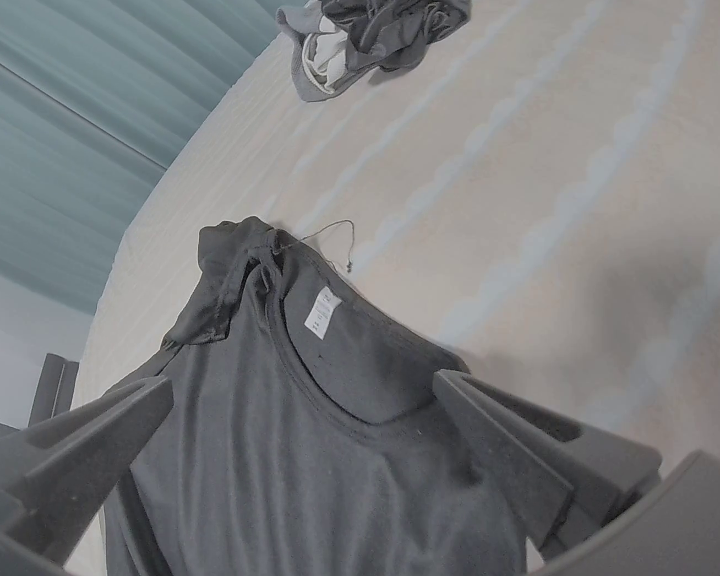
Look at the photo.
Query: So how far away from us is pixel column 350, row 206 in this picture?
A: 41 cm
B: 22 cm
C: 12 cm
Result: B: 22 cm
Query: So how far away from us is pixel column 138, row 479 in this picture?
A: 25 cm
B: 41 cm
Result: A: 25 cm
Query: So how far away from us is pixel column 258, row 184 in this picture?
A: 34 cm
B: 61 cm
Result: A: 34 cm
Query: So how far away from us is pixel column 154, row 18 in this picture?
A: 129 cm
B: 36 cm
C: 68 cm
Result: C: 68 cm
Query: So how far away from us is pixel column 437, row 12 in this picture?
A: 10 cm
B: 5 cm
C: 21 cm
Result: C: 21 cm
